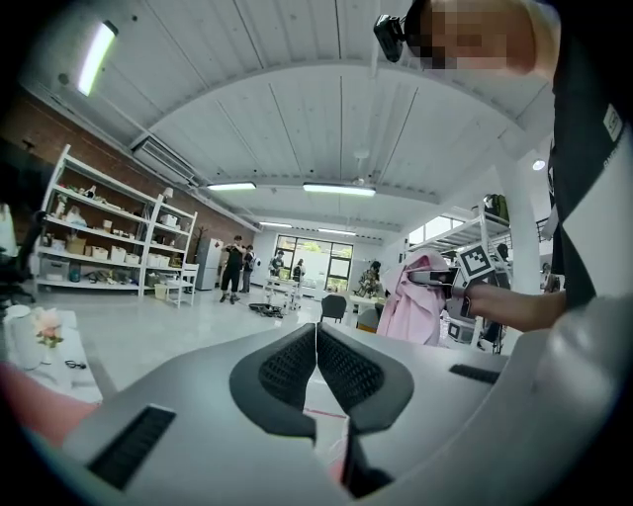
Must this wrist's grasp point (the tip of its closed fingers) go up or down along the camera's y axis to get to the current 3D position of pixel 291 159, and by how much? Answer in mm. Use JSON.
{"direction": "up", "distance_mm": 1750}

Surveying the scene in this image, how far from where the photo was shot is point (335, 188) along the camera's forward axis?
2527mm

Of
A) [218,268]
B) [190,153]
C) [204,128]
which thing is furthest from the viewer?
[218,268]

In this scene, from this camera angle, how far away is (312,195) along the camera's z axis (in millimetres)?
3621

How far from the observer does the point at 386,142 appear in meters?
1.759

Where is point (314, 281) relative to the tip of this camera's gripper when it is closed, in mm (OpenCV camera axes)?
(-57, 924, 4749)

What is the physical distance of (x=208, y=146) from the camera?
2.126 m

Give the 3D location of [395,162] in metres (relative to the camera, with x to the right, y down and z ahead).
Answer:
(1.318, -1.478, 2.098)

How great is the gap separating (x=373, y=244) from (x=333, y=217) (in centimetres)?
160.1

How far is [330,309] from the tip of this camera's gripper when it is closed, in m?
2.664

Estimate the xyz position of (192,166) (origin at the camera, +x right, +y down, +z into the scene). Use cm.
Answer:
(-287.1, -199.0, 262.7)

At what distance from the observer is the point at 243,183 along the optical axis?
9.053 ft

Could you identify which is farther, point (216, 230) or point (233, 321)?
point (216, 230)

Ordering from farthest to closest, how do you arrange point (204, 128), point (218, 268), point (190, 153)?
point (218, 268) > point (190, 153) > point (204, 128)

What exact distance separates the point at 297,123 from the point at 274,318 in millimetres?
3675

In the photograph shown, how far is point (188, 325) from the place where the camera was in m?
1.862

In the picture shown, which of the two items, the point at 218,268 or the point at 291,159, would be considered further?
the point at 218,268

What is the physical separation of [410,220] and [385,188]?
183.3 centimetres

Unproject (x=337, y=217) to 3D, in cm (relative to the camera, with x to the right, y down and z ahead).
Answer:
(71.1, -108.0, 469.2)

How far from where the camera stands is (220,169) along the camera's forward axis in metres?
2.889

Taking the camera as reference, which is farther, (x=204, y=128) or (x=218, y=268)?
(x=218, y=268)

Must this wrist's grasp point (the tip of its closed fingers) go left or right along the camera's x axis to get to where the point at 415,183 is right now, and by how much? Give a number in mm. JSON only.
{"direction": "right", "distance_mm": 1943}

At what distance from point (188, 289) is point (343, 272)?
4614mm

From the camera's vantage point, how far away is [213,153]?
2333 mm

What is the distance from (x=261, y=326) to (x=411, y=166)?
3976mm

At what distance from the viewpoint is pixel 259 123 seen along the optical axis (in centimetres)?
168.2

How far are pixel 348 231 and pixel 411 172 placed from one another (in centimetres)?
275.9
